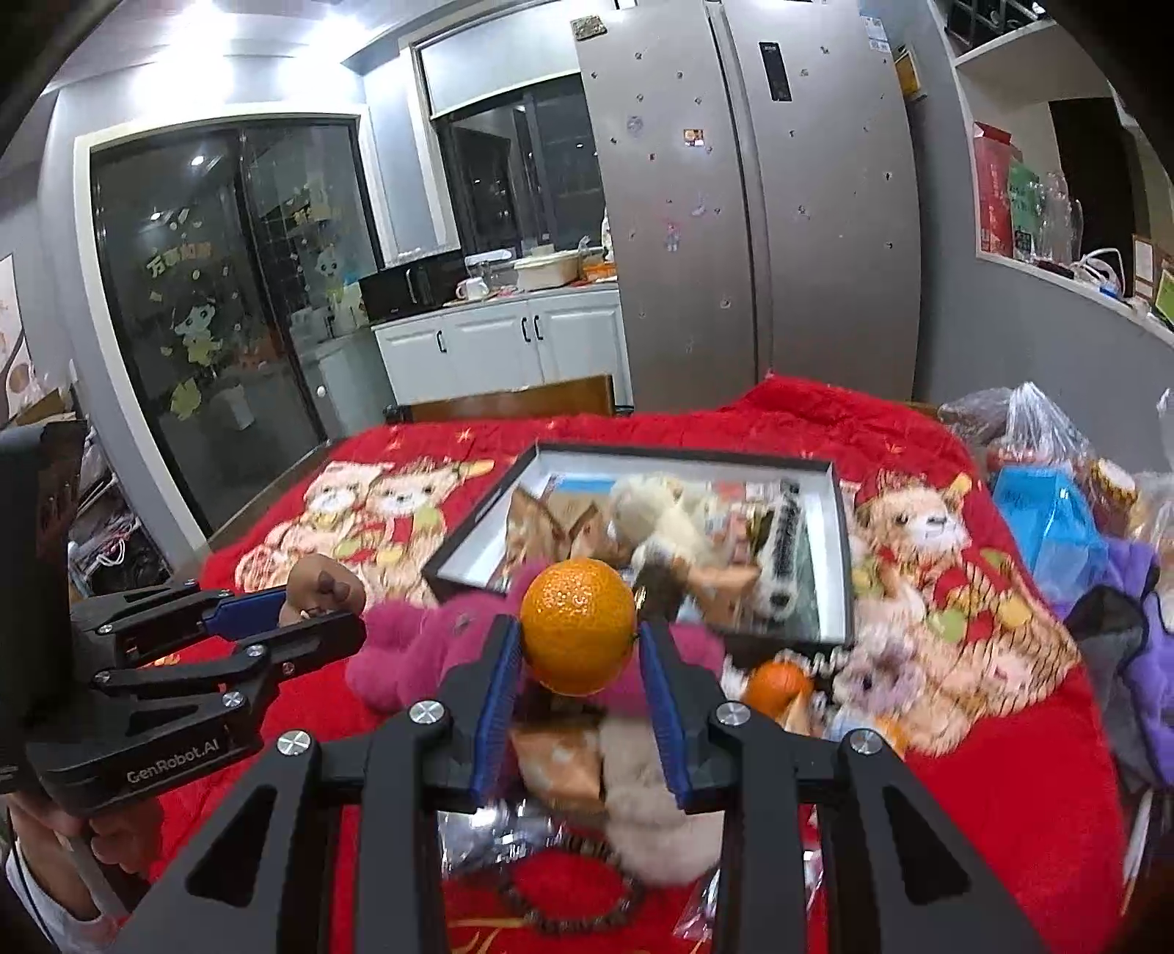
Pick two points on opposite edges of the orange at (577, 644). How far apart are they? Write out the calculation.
Actual size ≈ 3.8 cm
Endpoints: (577, 558), (577, 695)
Size in the image = 695 − 558 = 137 px
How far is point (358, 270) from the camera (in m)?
2.02
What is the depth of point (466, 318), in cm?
182.5
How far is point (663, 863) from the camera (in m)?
0.15
